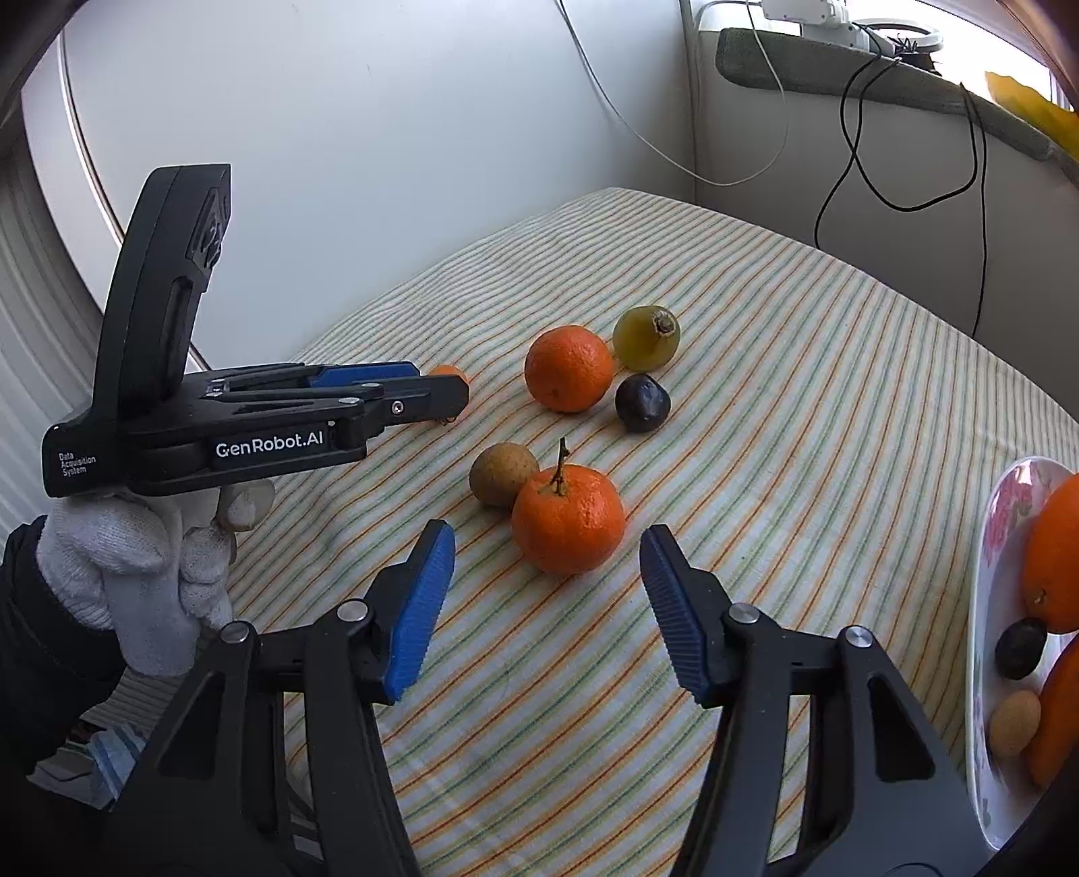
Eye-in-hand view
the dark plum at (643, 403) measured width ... 0.023 metres
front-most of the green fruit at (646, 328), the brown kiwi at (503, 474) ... The brown kiwi
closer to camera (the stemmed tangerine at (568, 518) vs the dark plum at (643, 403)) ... The stemmed tangerine
